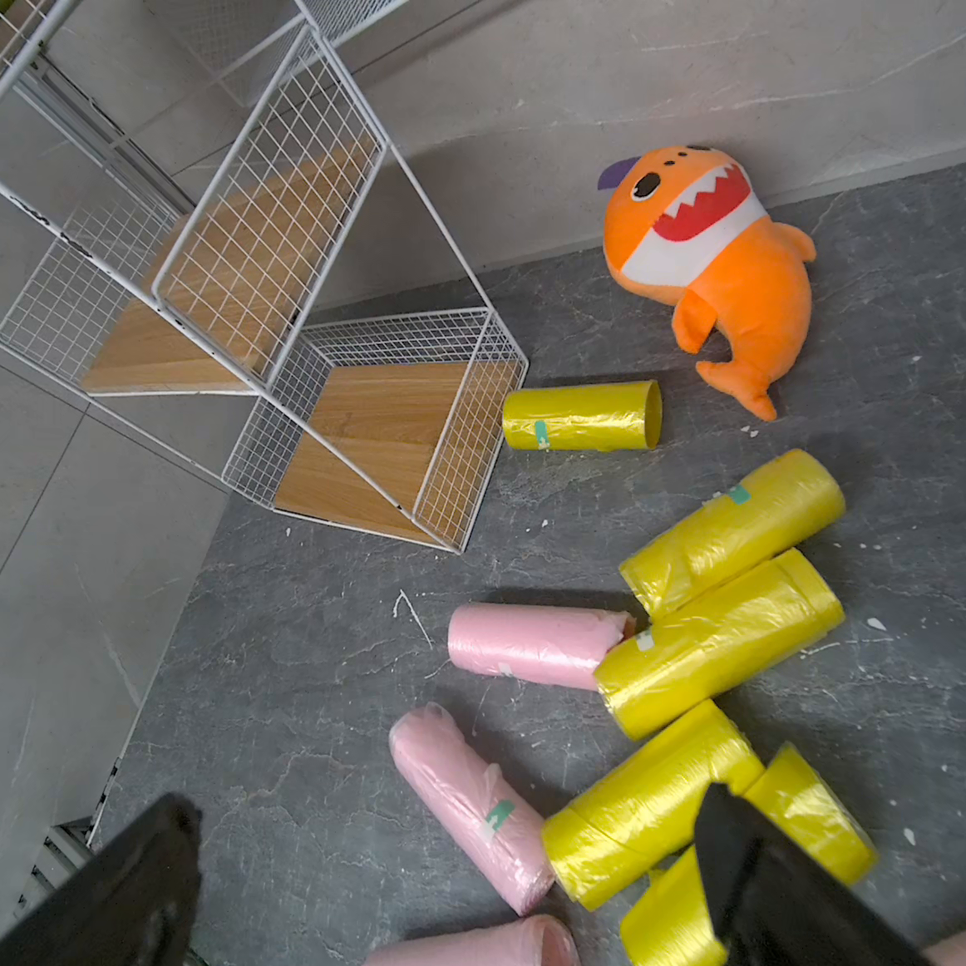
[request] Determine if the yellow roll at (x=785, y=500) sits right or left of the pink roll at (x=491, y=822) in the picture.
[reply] Right.
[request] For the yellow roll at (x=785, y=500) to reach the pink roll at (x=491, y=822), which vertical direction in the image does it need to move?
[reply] Down.
